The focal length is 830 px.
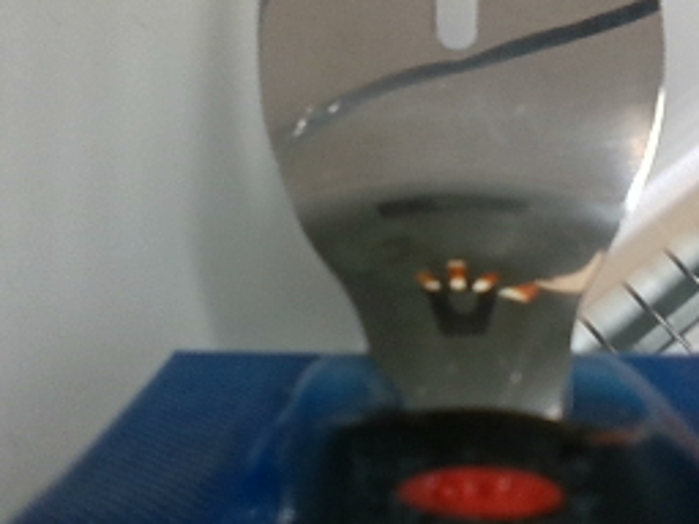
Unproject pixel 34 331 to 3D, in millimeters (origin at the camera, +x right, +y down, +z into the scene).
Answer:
(-55, 12, 148)

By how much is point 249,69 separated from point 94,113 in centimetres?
3.1

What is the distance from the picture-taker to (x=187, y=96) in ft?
0.531

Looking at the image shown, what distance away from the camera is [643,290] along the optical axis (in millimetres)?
322

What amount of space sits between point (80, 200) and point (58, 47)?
1.34 inches

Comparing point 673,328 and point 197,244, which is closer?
point 197,244

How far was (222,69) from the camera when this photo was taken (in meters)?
0.163

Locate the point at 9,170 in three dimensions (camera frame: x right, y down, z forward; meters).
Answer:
(-0.063, -0.017, 0.159)

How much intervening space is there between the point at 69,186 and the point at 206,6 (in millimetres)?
45

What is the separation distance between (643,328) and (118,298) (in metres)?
0.220

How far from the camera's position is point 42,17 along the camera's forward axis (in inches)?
6.73

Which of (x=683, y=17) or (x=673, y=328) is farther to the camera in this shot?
(x=673, y=328)

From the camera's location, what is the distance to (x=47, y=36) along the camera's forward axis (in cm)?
16.9

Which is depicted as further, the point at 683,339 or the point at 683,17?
the point at 683,339

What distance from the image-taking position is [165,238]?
0.152 m

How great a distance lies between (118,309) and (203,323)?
0.015 m

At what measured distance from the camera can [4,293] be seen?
0.150 meters

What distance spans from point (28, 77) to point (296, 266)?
66mm

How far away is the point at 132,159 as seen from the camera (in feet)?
0.518

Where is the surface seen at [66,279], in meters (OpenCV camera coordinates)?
(-0.050, 0.003, 0.150)

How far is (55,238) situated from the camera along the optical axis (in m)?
0.153
